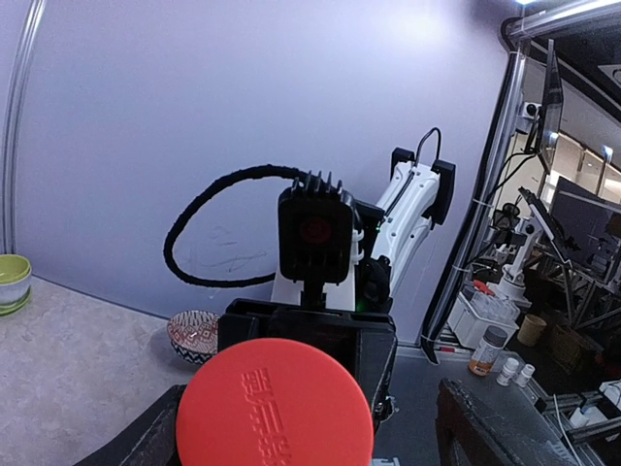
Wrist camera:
The distance from the camera to the lid at pixel (x=270, y=402) comes out to 8 cm.
